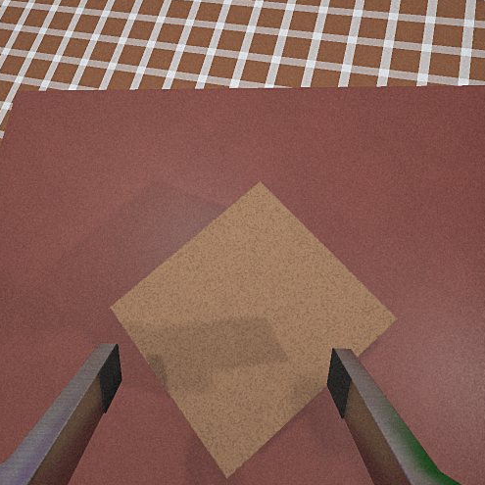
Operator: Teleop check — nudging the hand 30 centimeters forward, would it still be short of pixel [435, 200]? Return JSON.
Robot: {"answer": false}
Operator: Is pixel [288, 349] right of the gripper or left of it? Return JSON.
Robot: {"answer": "right"}
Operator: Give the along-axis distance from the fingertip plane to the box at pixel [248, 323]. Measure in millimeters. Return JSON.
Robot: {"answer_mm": 27}
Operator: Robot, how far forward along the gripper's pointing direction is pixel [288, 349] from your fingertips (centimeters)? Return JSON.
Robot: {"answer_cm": 2.0}
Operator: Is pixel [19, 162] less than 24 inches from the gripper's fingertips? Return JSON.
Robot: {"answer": true}
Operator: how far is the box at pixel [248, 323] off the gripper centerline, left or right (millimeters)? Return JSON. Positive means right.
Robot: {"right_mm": 11}
